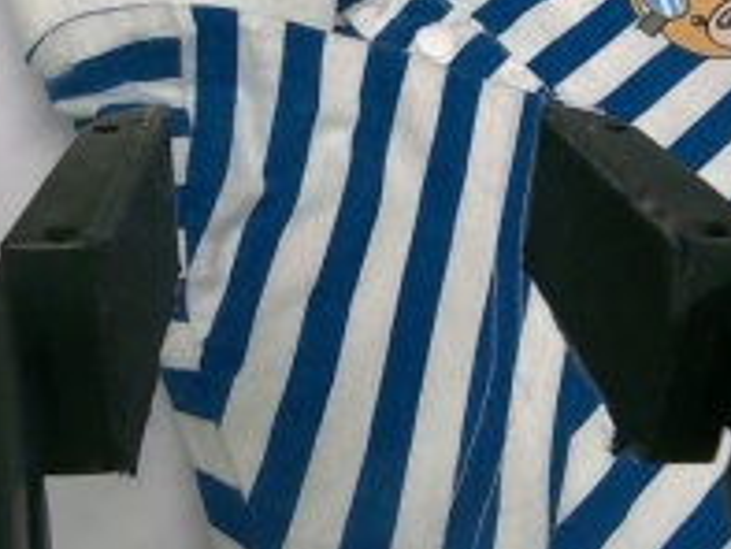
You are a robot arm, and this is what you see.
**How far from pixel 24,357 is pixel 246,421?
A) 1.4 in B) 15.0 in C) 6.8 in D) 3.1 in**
D

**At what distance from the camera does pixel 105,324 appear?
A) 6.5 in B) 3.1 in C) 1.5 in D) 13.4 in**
B

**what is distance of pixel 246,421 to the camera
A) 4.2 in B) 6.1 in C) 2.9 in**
B

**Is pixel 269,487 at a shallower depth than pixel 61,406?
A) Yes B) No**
B

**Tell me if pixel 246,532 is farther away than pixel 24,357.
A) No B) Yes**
B

